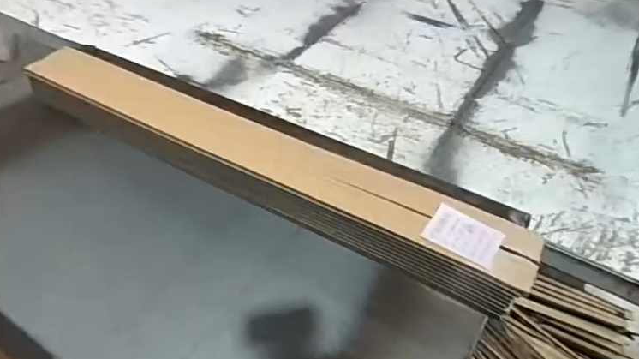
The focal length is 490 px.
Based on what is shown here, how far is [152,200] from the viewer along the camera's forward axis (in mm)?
937

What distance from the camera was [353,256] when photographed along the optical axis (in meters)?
0.780

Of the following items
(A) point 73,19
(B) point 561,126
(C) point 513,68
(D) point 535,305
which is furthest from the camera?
(D) point 535,305

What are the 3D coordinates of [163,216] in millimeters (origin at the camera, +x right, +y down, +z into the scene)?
(-294, 70, 929)

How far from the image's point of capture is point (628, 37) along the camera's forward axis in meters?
1.312

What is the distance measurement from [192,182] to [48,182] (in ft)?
0.864

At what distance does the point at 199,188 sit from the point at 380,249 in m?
0.376

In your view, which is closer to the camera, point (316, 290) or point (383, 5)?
point (316, 290)

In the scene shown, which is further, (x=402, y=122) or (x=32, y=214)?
(x=402, y=122)

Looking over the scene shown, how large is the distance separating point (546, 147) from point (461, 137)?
0.604ft

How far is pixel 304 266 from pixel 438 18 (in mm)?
902

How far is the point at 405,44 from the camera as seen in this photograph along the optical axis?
1286 millimetres

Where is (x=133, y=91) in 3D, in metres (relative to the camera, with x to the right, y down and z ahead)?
(-0.365, -0.173, 0.975)

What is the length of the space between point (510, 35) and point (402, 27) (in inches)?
11.66

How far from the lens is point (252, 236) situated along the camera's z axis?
87.2cm

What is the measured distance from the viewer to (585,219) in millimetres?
894

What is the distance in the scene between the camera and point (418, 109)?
3.627 ft

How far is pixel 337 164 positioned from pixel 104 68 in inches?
20.35

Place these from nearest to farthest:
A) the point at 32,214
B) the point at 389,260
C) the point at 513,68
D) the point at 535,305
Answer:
the point at 389,260 → the point at 32,214 → the point at 513,68 → the point at 535,305

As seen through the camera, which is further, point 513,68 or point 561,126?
point 513,68

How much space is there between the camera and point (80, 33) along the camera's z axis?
4.246 ft

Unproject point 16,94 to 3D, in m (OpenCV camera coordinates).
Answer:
(-0.661, -0.185, 1.094)

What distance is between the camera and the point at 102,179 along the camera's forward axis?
0.947m
